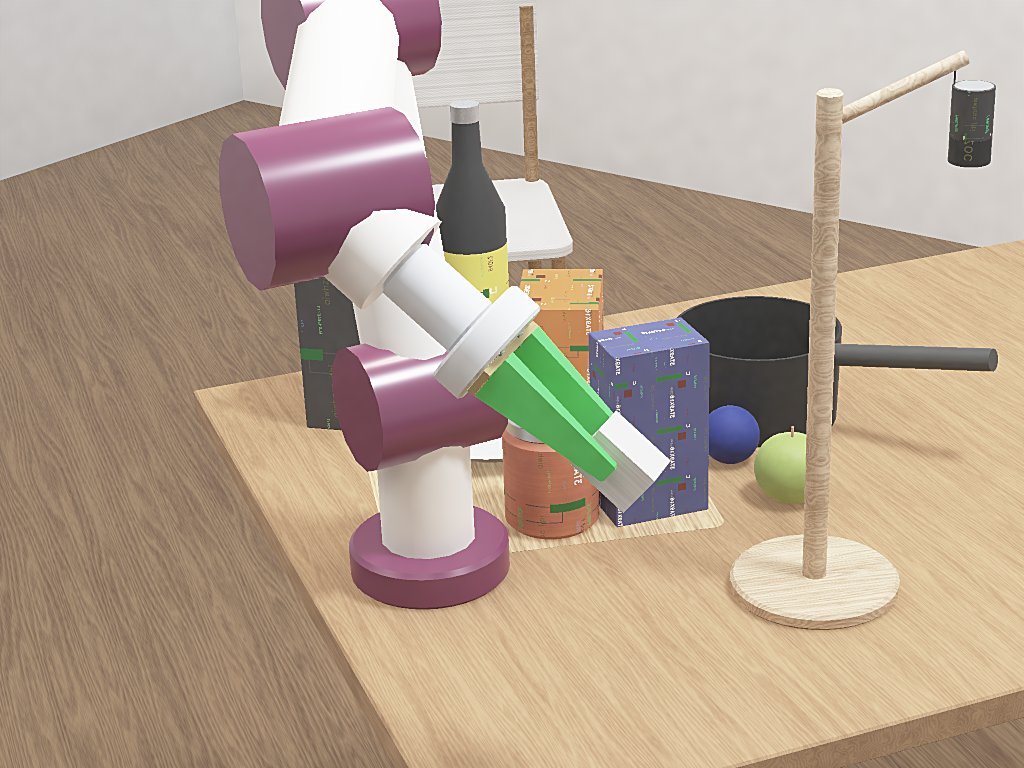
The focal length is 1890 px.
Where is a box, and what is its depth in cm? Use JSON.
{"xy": [661, 407], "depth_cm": 169.9}
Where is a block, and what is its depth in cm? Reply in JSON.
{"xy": [628, 460], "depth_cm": 127.5}
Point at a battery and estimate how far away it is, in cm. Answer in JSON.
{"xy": [971, 123], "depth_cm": 145.3}
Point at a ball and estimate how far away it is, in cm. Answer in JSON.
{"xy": [732, 434], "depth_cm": 180.9}
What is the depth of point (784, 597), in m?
1.58
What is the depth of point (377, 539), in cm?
165.7
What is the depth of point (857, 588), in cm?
159.3
